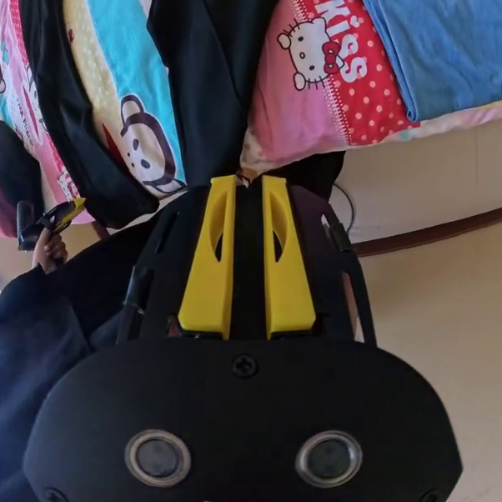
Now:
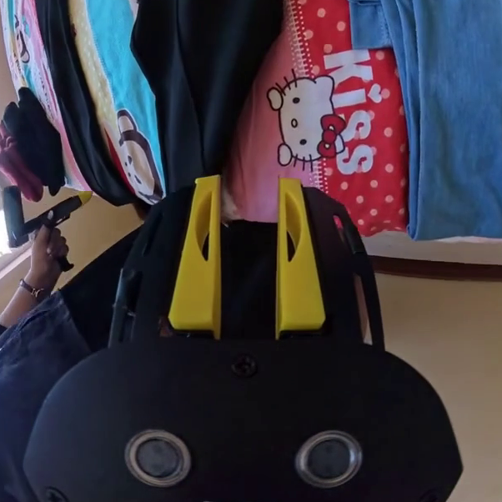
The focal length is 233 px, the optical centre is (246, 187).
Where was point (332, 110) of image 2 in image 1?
[328, 38]
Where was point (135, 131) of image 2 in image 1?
[142, 113]
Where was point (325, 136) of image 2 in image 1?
[327, 59]
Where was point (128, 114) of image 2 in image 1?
[134, 98]
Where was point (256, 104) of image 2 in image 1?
[270, 50]
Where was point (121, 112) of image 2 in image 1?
[126, 99]
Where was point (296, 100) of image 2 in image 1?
[301, 38]
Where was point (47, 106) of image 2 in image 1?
[26, 132]
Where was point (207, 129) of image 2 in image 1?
[236, 64]
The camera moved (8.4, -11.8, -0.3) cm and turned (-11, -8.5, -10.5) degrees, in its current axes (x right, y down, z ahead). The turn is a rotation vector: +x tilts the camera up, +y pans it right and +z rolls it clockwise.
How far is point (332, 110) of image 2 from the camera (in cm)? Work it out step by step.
Match in image 1: (328, 38)
Lens distortion: too large to triangulate
Estimated depth ≈ 17.2 cm
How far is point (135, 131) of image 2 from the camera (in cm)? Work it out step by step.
Match in image 1: (142, 113)
Lens distortion: too large to triangulate
Estimated depth ≈ 32.6 cm
